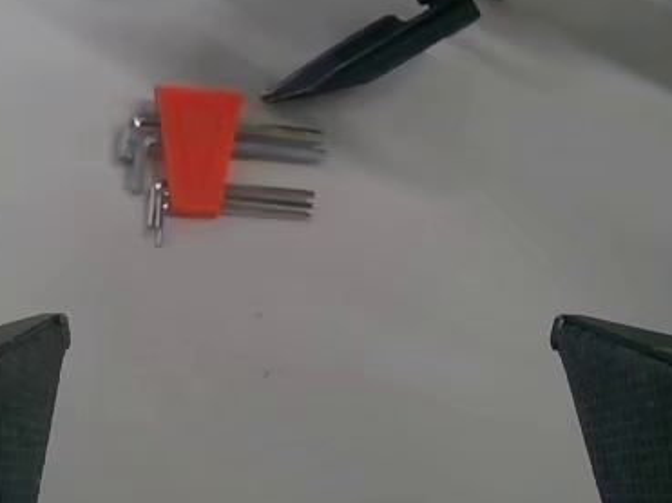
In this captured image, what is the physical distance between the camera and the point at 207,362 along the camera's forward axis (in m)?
0.188

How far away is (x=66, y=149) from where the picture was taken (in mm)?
215

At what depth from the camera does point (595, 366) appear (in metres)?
0.094

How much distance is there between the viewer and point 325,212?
0.228 m

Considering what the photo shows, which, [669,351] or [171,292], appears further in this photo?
[171,292]

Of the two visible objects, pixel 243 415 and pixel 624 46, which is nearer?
pixel 243 415

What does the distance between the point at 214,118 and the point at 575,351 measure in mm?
158

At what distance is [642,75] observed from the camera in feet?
1.019

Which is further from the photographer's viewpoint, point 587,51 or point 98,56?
point 587,51

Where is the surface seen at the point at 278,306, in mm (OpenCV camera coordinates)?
(-17, 16, 204)

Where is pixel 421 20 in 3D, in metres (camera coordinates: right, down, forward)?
(0.028, -0.076, 0.245)

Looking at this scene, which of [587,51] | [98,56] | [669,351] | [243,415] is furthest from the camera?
[587,51]

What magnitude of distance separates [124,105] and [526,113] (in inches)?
5.76

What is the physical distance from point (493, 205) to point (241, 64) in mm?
100

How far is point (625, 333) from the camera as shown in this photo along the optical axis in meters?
0.091

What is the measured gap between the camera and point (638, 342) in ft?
0.282

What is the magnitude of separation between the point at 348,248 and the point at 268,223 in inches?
1.01

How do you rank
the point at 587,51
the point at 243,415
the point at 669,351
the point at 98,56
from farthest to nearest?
1. the point at 587,51
2. the point at 98,56
3. the point at 243,415
4. the point at 669,351

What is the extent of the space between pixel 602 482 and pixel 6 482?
7.4 centimetres

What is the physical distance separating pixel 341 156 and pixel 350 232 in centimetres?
3.1

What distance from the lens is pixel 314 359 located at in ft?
0.647

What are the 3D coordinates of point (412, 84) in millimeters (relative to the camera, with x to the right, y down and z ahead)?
(27, -61, 269)

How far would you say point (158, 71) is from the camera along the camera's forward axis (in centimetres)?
24.3
